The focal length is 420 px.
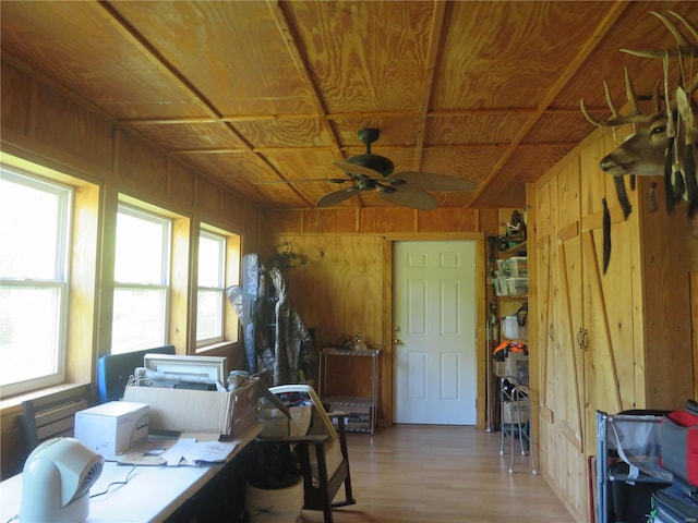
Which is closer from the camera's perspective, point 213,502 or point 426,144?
point 213,502

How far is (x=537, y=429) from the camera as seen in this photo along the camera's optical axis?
11.6 feet

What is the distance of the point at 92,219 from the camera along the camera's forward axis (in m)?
2.45

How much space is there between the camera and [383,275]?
193 inches

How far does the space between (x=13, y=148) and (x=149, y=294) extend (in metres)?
1.53

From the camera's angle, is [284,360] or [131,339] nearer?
[131,339]

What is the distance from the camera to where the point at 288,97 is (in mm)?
2219

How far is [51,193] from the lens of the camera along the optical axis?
2340mm

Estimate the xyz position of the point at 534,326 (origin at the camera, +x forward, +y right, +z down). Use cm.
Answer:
(358, 159, 55)

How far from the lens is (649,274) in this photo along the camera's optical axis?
6.63 feet

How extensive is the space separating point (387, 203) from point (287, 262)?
1316 mm

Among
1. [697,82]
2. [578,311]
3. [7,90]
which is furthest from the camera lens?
[578,311]

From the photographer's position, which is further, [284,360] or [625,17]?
[284,360]

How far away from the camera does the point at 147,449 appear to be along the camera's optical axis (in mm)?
1885

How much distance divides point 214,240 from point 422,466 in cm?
291

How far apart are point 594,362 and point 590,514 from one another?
832 mm

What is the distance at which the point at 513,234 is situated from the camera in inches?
169

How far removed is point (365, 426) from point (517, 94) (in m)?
3.53

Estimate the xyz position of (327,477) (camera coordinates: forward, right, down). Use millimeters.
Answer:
(2396, -122, 1237)

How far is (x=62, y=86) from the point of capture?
6.88ft

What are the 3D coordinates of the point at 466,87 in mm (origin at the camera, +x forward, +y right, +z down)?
(2076, 580, -861)

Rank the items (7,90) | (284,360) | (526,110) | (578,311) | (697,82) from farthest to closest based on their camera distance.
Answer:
1. (284,360)
2. (578,311)
3. (526,110)
4. (7,90)
5. (697,82)

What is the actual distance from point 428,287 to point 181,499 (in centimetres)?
372
